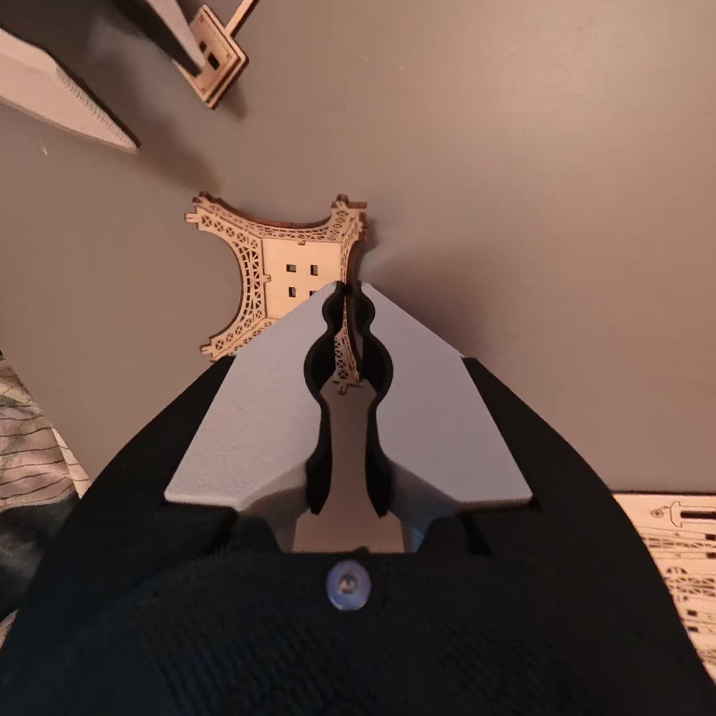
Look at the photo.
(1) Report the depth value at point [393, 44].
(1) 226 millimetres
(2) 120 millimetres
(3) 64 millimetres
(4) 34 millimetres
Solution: (2)
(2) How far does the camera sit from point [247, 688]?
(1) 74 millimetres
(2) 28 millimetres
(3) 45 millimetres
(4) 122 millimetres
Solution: (3)
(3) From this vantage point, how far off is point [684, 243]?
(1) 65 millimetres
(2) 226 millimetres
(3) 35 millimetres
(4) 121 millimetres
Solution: (4)
